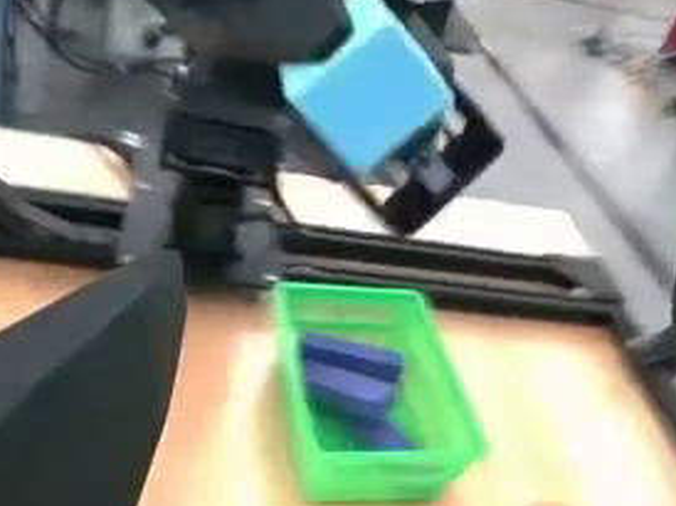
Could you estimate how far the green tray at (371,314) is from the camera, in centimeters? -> About 57.5 cm.
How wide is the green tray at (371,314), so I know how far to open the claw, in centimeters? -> About 11.6 cm.
